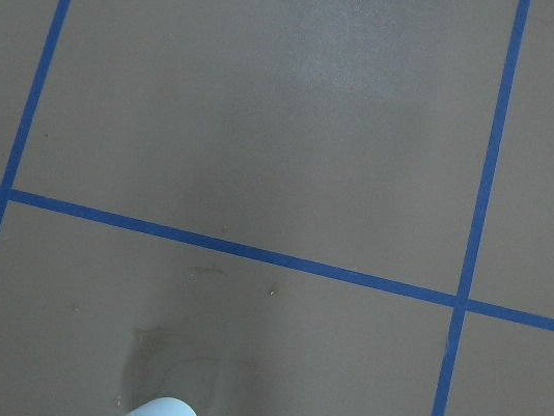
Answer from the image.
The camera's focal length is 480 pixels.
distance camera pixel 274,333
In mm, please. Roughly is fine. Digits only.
399
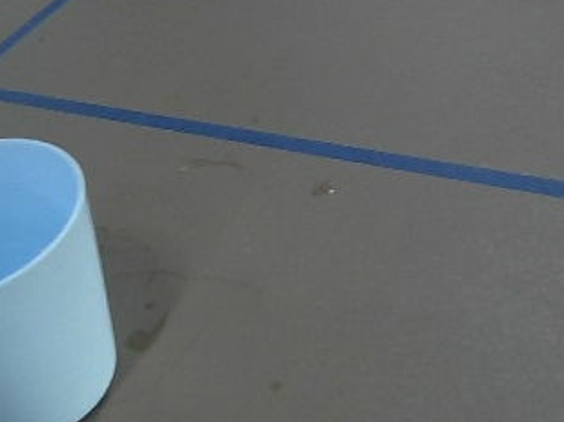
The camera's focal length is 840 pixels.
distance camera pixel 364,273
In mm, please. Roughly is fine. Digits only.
332
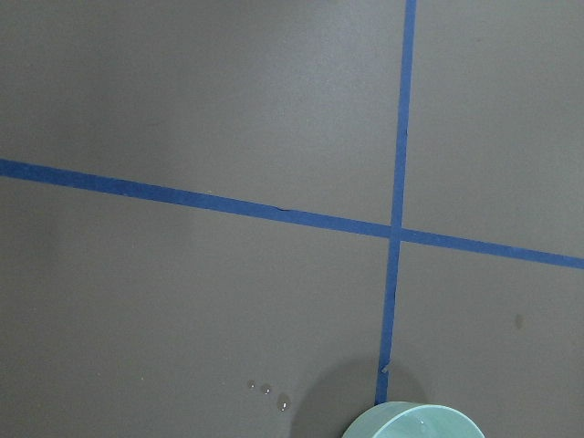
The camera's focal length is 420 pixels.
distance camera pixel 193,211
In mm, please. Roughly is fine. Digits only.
286
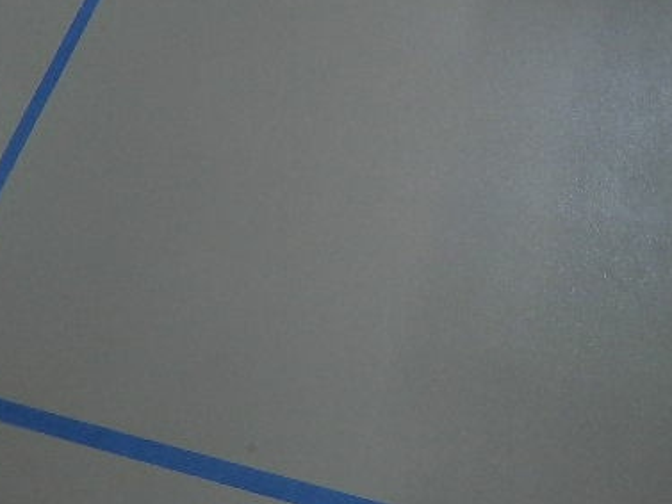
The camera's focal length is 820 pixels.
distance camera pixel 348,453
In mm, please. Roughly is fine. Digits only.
370
